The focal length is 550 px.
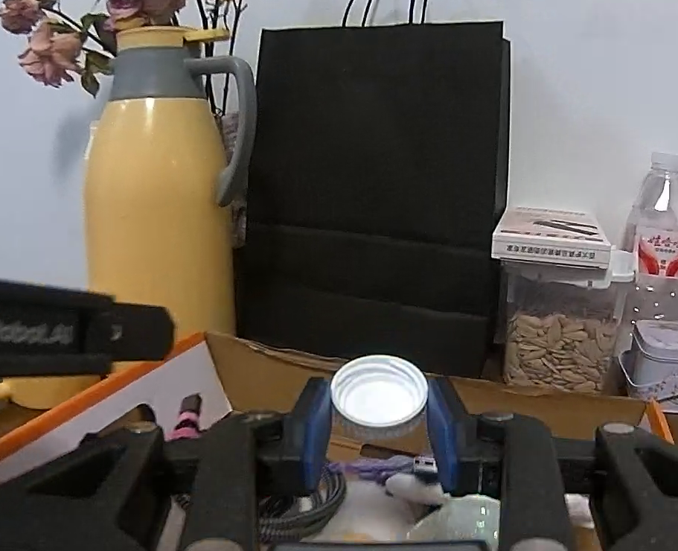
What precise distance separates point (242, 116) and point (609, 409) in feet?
1.147

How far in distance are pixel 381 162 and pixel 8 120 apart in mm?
753

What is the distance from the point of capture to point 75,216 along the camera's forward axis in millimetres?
822

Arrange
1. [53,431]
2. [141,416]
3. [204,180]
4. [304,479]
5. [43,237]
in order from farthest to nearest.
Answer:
[43,237] → [204,180] → [141,416] → [53,431] → [304,479]

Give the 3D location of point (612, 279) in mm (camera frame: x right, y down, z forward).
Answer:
(221, 4, 412)

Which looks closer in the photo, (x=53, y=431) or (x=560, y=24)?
(x=53, y=431)

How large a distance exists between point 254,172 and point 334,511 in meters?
0.395

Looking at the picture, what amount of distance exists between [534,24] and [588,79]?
0.082 meters

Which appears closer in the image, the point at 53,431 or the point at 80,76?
the point at 53,431

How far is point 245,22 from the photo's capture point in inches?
25.17

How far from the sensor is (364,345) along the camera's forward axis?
54.2 centimetres

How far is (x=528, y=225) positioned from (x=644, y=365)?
0.164m

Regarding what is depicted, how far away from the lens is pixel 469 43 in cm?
43.9

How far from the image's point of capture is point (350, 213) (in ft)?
1.729

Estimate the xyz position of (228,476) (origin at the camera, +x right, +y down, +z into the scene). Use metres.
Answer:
(-0.016, 0.029, 0.076)

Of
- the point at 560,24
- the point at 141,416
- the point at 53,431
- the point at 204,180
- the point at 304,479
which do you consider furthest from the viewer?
the point at 560,24

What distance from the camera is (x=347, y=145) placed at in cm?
51.7

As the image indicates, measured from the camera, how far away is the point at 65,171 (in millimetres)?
814

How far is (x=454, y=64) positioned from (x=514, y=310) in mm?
223

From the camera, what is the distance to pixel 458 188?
474 millimetres

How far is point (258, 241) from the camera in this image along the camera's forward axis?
57.1 centimetres

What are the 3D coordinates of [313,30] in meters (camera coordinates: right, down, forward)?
(-0.028, -0.242, 0.511)
